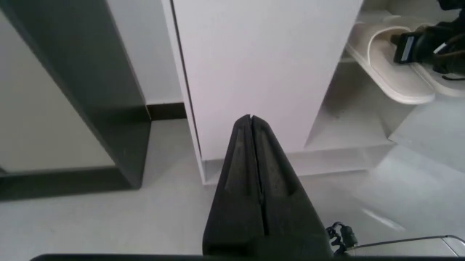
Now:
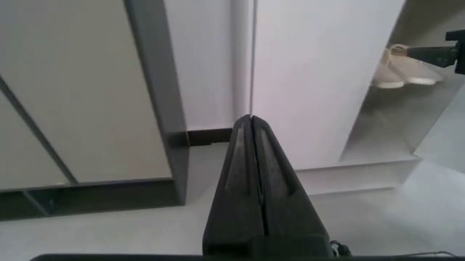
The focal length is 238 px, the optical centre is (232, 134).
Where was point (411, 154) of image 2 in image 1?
[386, 138]
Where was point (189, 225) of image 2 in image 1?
[143, 210]
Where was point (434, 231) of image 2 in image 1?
[400, 218]
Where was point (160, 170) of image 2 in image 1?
[101, 158]
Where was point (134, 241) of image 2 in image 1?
[84, 228]
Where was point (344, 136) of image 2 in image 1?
[308, 122]
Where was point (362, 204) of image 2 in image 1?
[330, 188]
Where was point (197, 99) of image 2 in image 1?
[153, 70]
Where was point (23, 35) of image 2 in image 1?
out of view
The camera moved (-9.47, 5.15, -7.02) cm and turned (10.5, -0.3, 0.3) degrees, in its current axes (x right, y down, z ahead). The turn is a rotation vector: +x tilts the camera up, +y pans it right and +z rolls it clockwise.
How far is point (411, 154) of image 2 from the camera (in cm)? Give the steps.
Same point in image 1: (386, 138)
Lens distortion: small
With the camera's turn undone = (386, 138) rotated by (-10.5, 0.3, -0.3) degrees = (391, 182)
Shift in y = 182 - 154 = 28 px
Pixels from centre = 182 - 134 = 48 px
Depth = (focal length * move down - pixels from centre * move ahead) / shift = (238 * 5.15 - 48 * (-7.02)) / 28 = (1225.7 - (-336.96)) / 28 = 1562.66 / 28 = 55.8 cm
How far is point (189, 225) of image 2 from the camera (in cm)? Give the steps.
Same point in image 1: (143, 210)
Lens distortion: small
With the camera's turn undone = (143, 210) rotated by (-10.5, 0.3, -0.3) degrees = (138, 262)
Shift in x = 138 - 189 = -51 px
Pixels from centre = 138 - 232 = -94 px
Depth = (focal length * move right - pixels from centre * move ahead) / shift = (238 * (-9.47) - (-94) * (-7.02)) / (-51) = (-2253.86 - 659.88) / (-51) = -2913.74 / (-51) = 57.1 cm
